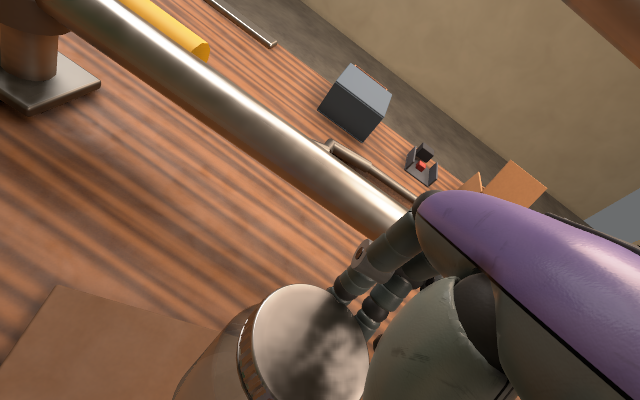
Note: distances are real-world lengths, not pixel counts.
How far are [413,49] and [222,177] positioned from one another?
12.957 ft

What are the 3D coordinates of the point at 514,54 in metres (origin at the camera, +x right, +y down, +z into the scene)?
(2.051, -1.534, 3.688)

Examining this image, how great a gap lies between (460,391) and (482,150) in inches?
176.21

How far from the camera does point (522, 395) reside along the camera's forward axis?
0.202ft

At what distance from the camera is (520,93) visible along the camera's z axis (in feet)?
12.732

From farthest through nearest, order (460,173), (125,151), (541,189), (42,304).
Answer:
1. (460,173)
2. (541,189)
3. (125,151)
4. (42,304)

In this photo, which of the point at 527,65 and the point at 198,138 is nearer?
the point at 198,138

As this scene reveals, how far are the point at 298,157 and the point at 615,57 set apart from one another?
175.89 inches

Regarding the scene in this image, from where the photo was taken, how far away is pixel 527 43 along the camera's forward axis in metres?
3.601

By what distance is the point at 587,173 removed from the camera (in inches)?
163.95

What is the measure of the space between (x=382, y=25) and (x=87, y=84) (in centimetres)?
395.4

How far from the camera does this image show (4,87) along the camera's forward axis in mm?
426

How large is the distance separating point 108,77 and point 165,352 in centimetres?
44.5

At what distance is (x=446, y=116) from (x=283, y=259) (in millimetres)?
4119

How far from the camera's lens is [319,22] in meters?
3.841

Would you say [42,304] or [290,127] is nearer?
[42,304]

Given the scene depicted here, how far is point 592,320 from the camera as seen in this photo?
53mm

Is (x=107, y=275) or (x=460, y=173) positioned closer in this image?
(x=107, y=275)

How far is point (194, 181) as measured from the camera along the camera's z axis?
0.519 m

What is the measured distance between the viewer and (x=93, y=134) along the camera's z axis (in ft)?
1.566

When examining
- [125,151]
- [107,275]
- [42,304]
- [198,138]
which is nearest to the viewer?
[42,304]

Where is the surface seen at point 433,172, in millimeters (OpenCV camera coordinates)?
(301, -73, 929)

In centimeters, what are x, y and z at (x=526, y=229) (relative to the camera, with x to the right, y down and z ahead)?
(4.6, 0.7, 7.8)
